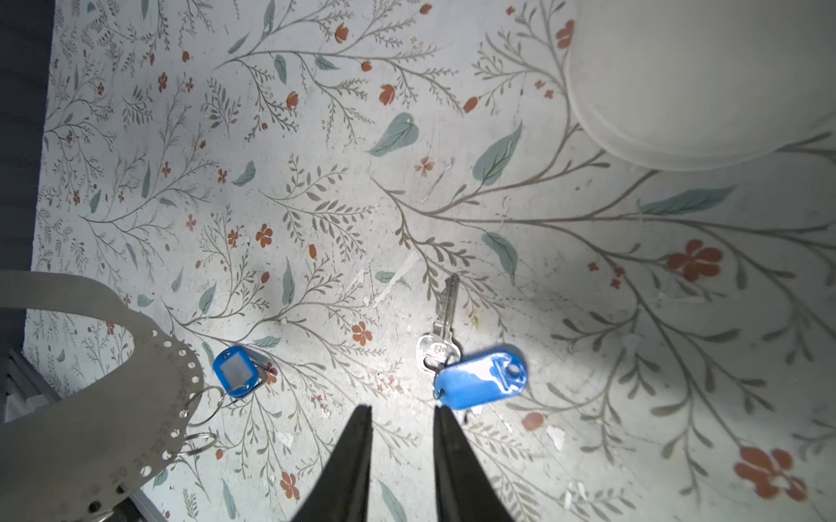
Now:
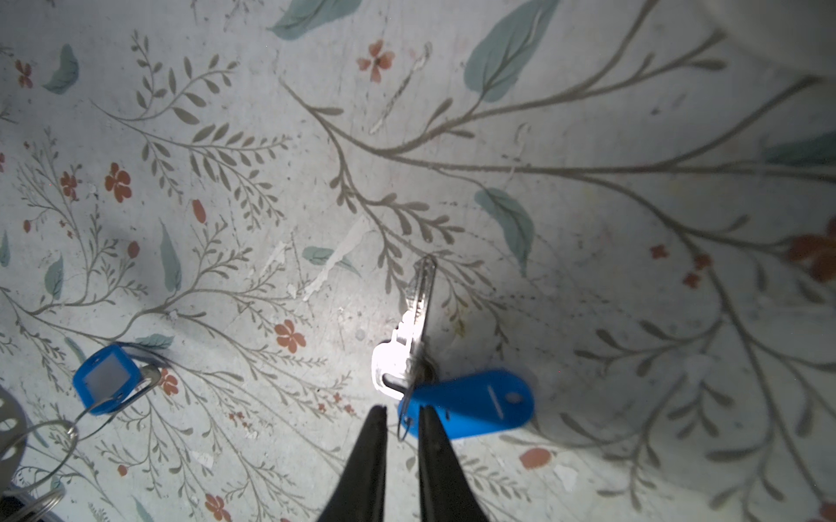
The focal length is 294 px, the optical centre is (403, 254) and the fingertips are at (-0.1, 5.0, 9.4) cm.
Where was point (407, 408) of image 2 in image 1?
[440, 381]
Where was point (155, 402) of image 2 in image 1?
[257, 391]
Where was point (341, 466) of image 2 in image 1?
[390, 439]
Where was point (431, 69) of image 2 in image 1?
[454, 170]
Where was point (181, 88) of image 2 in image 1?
[313, 182]
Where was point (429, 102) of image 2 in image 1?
[454, 186]
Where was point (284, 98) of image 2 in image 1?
[372, 185]
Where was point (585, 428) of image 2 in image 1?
[565, 394]
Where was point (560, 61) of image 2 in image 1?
[523, 164]
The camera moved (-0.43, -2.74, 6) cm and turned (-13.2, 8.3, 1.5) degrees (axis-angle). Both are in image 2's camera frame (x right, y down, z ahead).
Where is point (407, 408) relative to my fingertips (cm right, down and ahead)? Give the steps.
Same point in image 1: (440, 381)
Lens distortion: small
Without the rotation = (440, 381) rotated by (13.2, -8.3, -1.5) degrees = (398, 306)
Parallax in y = 306 - 408 = -102 px
Pixels from centre = 306 - 254 = 52 px
Depth = (focal length * move down - pixels from centre * move ahead) / parallax = (294 * (-2.74) - 52 * 6) / (-102) = (-805.56 - 312) / (-102) = -1117.56 / (-102) = 11.0 cm
Right of the camera ≈ 0.2 cm
Down from the camera ≈ 5.4 cm
Offset = (right, down, depth) - fingertips = (0.2, 5.4, 11.0) - (-0.1, 5.0, 9.4) = (0.3, 0.4, 1.6) cm
Between the fingers? maybe
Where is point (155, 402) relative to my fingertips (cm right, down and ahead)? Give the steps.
Same point in image 1: (257, 391)
Lens distortion: small
Without the rotation = (257, 391) rotated by (13.2, -8.3, -1.5) degrees = (217, 327)
Parallax in y = 327 - 402 = -75 px
Pixels from centre = 327 - 254 = 73 px
Depth = (focal length * move down - pixels from centre * move ahead) / parallax = (294 * (-2.74) - 73 * 6) / (-75) = (-805.56 - 438) / (-75) = -1243.56 / (-75) = 16.6 cm
Right of the camera ≈ -14.0 cm
Down from the camera ≈ 7.8 cm
Offset = (right, down, depth) - fingertips = (-14.0, 7.8, 16.6) - (-0.1, 5.0, 9.4) = (-13.9, 2.8, 7.2) cm
Between the fingers? no
